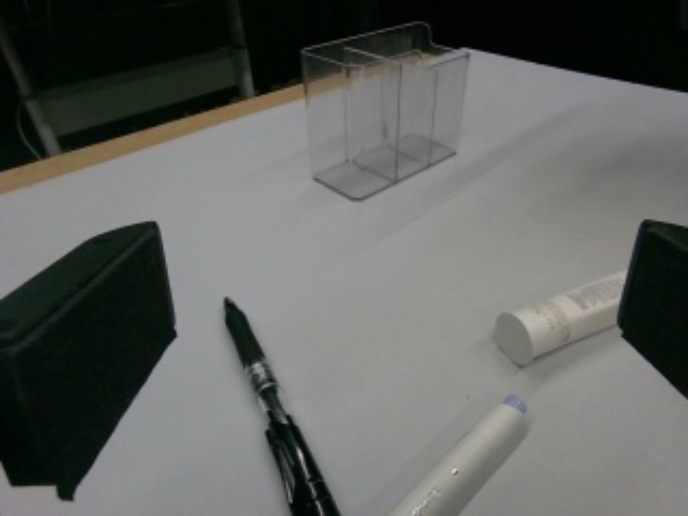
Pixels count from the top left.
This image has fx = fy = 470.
I need the actual distance from pixel (50, 93) to pixel (237, 80), not the on-screen one. (Unit: millimetres) Roughly is fine.
=> 642
whats closer to the camera pixel (646, 405) or pixel (411, 140)
=> pixel (646, 405)
Checking: how far is pixel (50, 93) from my camera right now in millimetres? Roughly is fine.
=> 1504
Is pixel (418, 474) nearer to the camera than pixel (56, 134), or the other way round?
=> pixel (418, 474)
Let me know the depth of pixel (394, 330). (Unit: millimetres) Roughly is fine.
=> 254
